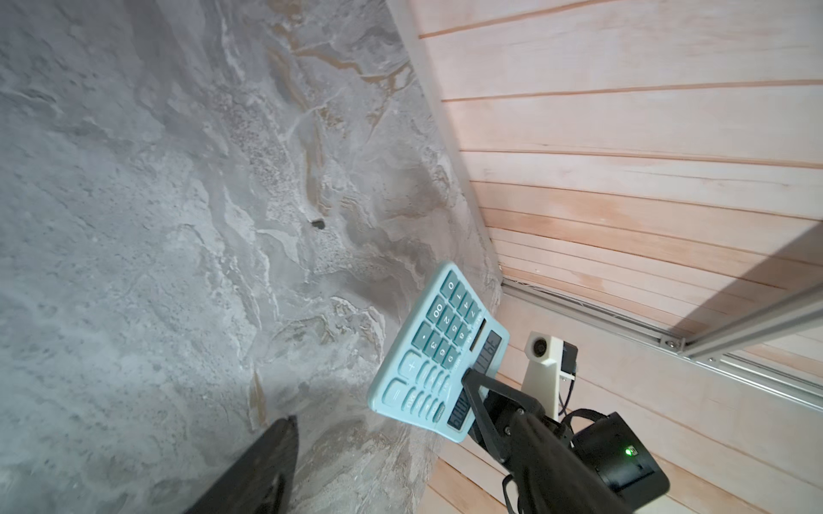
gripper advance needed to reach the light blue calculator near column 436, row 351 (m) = 0.11
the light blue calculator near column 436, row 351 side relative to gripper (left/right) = right
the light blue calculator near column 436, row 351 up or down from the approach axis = down
